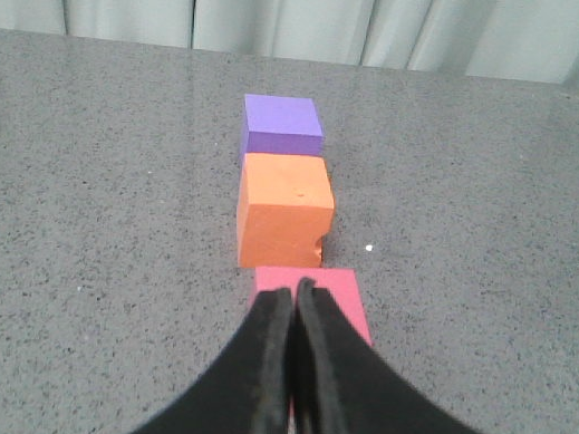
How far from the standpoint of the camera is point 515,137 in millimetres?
608

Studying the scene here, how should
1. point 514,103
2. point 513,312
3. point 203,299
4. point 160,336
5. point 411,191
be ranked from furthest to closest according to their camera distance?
point 514,103
point 411,191
point 513,312
point 203,299
point 160,336

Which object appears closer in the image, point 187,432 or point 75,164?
point 187,432

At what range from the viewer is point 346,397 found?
0.076 meters

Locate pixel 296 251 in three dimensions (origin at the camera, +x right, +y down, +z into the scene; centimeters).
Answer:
(0.5, 2.5, 39.1)

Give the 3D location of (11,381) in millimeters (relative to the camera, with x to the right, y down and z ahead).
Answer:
(-153, 90, 308)

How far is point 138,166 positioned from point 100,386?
0.209 metres

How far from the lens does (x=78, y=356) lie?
1.066 feet

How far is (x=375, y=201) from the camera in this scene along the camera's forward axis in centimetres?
48.1

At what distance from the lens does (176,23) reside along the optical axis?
2.104 feet

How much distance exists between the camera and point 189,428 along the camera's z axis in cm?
6.8

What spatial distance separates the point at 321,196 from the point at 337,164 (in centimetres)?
14.9

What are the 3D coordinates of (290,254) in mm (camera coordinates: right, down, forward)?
(1, 27, 392)

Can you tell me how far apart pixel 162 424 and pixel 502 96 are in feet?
2.303

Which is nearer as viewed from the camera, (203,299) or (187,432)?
(187,432)

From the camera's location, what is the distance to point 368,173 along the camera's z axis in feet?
1.683

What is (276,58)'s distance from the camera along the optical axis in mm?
673

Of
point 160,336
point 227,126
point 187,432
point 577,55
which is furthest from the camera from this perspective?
point 577,55

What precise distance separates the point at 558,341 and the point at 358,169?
222mm

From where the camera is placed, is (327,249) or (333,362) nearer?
(333,362)

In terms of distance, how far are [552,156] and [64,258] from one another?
492 mm

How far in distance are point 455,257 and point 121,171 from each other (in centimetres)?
28.4

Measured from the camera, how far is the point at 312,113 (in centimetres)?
46.2
